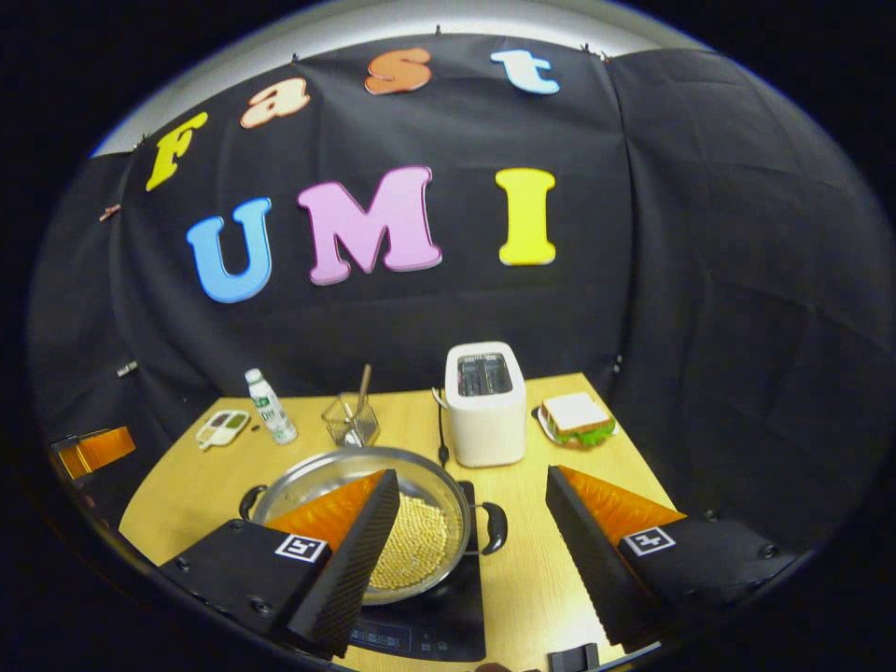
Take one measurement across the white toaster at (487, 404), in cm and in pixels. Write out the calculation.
Actual size: about 11.7 cm
Endpoints: (446, 407), (525, 402)
Size in the image = sqrt((525 - 446)^2 + (407 - 402)^2) = 79 px
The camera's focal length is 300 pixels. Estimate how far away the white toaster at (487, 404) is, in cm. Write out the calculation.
Distance from the camera = focal length * actual size / size in the image = 300 * 11.7 / 79 = 44.4 cm
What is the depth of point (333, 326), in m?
0.79
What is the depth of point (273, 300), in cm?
72.1
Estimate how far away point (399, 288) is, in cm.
76.5
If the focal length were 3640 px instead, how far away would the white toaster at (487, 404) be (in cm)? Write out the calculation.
Distance from the camera = focal length * actual size / size in the image = 3640 * 11.7 / 79 = 539.1 cm
